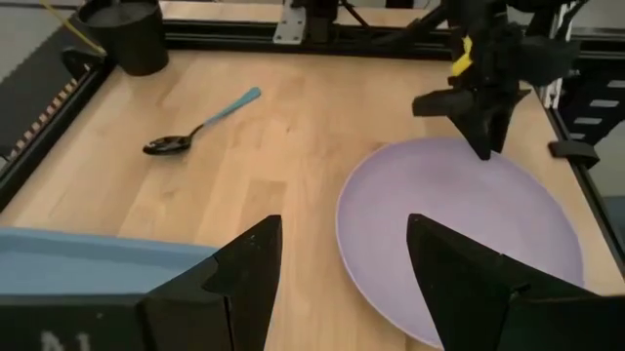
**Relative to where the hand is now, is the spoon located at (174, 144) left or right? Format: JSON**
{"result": "left"}

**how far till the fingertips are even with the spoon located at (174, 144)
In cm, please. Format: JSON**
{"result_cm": 32.9}

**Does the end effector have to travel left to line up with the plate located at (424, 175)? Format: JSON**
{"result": false}

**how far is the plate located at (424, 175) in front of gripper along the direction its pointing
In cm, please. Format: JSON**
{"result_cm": 29.5}

